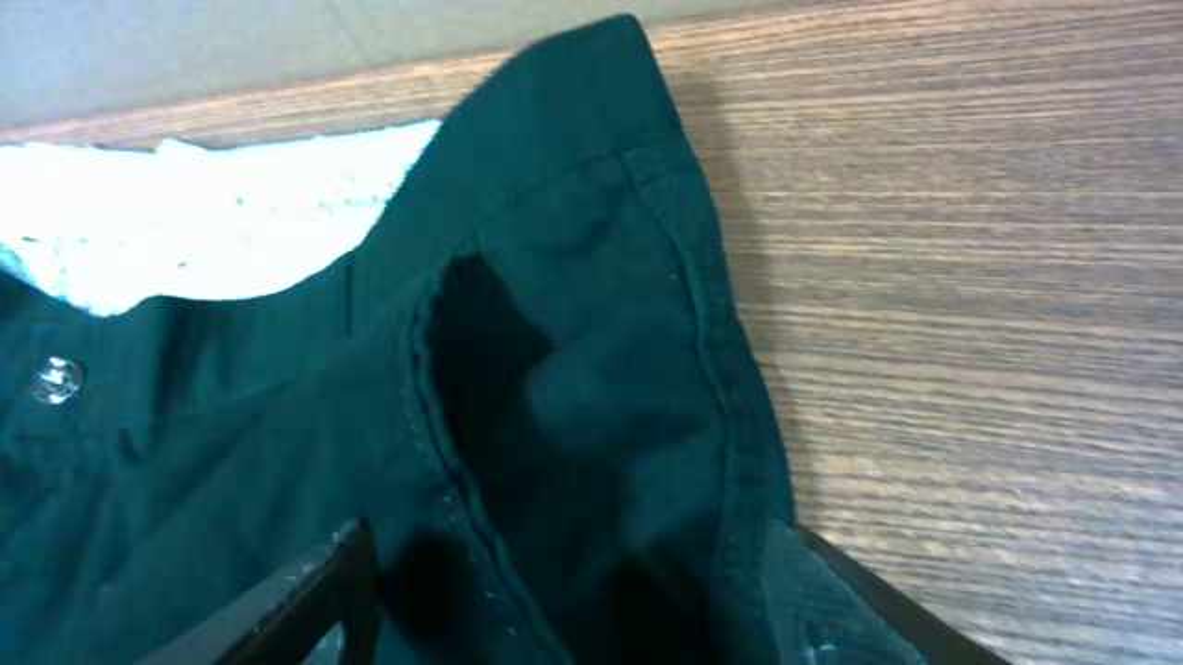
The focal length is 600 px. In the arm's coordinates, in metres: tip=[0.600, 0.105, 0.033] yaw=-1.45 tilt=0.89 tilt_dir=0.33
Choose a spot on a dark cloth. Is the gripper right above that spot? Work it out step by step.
Dark cloth: at (490, 394)
Where the gripper would land: (623, 564)
Error right in the image ~ -0.031 m
Error up in the image ~ 0.037 m
Image right, in the arm's axes = (cos(yaw), sin(yaw)) = (cos(-1.45), sin(-1.45)) = (0.121, -0.993)
Image up, in the arm's axes = (-sin(yaw), cos(yaw)) = (0.993, 0.121)
Move = error right * image right + error up * image up = -0.031 * (0.121, -0.993) + 0.037 * (0.993, 0.121) = (0.033, 0.035) m
Goal = tip + move = (0.600, 0.105) + (0.033, 0.035) = (0.633, 0.140) m
Distance to move = sqrt(0.033**2 + 0.035**2) = 0.048 m
Lined up (within 0.02 m)? 0.048 >= 0.02, so no
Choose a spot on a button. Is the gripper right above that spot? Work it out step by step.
Button: at (60, 377)
Where the gripper would land: (623, 564)
Error right in the image ~ -0.177 m
Error up in the image ~ 0.054 m
Image right, in the arm's axes = (cos(yaw), sin(yaw)) = (cos(-1.45), sin(-1.45)) = (0.121, -0.993)
Image up, in the arm's axes = (-sin(yaw), cos(yaw)) = (0.993, 0.121)
Move = error right * image right + error up * image up = -0.177 * (0.121, -0.993) + 0.054 * (0.993, 0.121) = (0.032, 0.182) m
Goal = tip + move = (0.600, 0.105) + (0.032, 0.182) = (0.632, 0.287) m
Distance to move = sqrt(0.032**2 + 0.182**2) = 0.185 m
Lined up (within 0.02 m)? 0.185 >= 0.02, so no
